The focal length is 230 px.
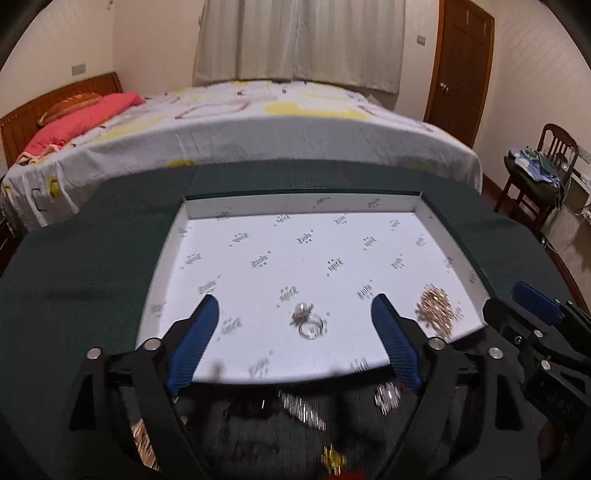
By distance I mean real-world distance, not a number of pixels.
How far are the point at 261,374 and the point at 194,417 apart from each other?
2.51 inches

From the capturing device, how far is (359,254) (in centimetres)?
24.4

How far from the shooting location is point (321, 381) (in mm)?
145

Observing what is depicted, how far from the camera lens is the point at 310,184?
1.258 feet

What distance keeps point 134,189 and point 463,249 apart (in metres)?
0.54

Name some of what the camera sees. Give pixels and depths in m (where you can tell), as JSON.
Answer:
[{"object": "white tray", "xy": [207, 218], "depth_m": 0.278}, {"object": "pearl ring", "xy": [308, 321]}]

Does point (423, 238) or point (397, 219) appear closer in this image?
point (423, 238)

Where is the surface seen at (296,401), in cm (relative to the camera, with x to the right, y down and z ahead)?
(0.0, 11.3, 12.9)

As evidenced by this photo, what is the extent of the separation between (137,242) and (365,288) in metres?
0.28

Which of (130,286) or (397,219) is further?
(397,219)

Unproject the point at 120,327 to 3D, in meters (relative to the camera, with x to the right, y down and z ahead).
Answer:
(-0.167, 0.085, 0.157)

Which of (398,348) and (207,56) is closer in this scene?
(398,348)

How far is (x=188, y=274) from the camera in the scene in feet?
0.69

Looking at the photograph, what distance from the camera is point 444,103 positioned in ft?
5.14

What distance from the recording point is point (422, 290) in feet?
0.68

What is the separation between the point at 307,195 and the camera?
0.28m

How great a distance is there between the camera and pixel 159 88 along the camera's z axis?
4.512ft

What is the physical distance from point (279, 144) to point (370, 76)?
5.190 ft
